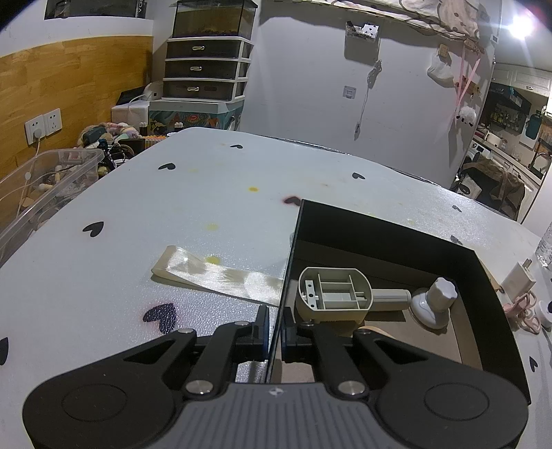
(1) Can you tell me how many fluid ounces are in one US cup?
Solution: There are 8 US fluid ounces in one US cup.
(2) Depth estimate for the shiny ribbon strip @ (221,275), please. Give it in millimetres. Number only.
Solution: 234
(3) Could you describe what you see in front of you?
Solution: I see a white table with dark heart shapes scattered across it and an open black box holding some pale objects. Behind the table are a stack of drawers, a pale wall and a wood panel with outlets. My black gripper is at the bottom of the view.
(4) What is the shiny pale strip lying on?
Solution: The white table.
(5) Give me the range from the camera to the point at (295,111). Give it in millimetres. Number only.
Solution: 1073
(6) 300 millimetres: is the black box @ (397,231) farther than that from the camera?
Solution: no
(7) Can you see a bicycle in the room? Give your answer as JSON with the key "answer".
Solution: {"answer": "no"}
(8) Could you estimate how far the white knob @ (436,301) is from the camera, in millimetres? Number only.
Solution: 212
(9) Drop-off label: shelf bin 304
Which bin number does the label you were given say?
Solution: Bin 304.
